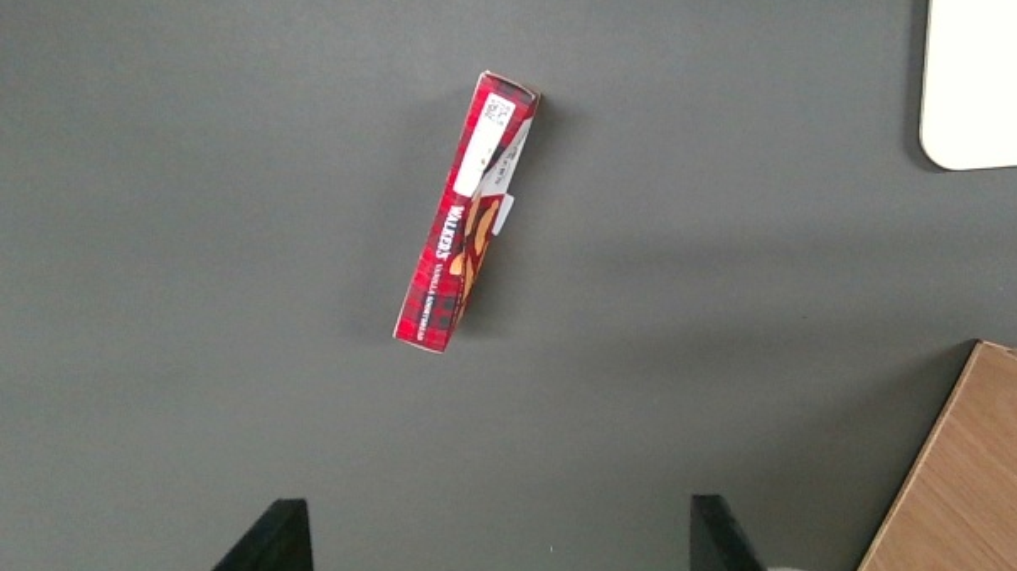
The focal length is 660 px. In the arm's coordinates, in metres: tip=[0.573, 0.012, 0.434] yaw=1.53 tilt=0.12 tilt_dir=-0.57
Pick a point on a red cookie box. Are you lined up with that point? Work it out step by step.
Red cookie box: pixel (468, 211)
Going straight down, the gripper lands at: (555, 223)
Gap right in the image ≈ -0.058 m
Gap up in the image ≈ 0.026 m
Image right, in the arm's axes = (cos(yaw), sin(yaw)) = (cos(1.53), sin(1.53)) = (0.041, 0.999)
Image up, in the arm's axes = (-sin(yaw), cos(yaw)) = (-0.999, 0.041)
Move = gap right * image right + gap up * image up = -0.058 * (0.041, 0.999) + 0.026 * (-0.999, 0.041) = (-0.028, -0.057) m
Target = tip + move = (0.573, 0.012) + (-0.028, -0.057) = (0.545, -0.045) m
Distance to move = sqrt((-0.028)^2 + (-0.057)^2) = 0.064 m
Lined up (within 0.02 m)? 0.064 >= 0.02, so no
